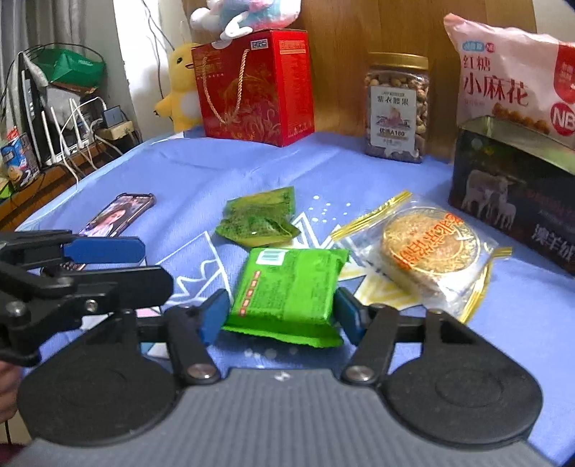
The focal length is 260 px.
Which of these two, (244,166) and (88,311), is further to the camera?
(244,166)

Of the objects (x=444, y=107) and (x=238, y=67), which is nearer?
(x=444, y=107)

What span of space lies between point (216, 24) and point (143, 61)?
41.6 cm

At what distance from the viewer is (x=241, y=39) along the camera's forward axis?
34.6 cm

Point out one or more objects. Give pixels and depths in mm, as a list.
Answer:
- blue cloth (223,169): 346 mm
- bright green snack pack (288,291): 133 mm

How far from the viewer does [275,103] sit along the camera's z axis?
0.386 m

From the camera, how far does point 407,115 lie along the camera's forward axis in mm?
305

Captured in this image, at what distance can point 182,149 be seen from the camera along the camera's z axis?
429 millimetres

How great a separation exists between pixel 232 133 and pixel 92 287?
0.439 meters

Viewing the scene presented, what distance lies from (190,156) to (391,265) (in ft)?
1.177

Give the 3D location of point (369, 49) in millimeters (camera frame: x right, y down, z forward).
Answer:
(151, -303, 357)

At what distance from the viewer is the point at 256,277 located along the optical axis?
154 mm

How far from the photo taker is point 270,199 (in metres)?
0.267

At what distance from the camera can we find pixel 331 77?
428 mm

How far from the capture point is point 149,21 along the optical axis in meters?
0.543

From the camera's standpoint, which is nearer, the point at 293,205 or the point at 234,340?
the point at 234,340

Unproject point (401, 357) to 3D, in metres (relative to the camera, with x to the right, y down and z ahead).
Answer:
(0.064, 0.067, 0.118)

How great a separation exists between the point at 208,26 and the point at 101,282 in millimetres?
470
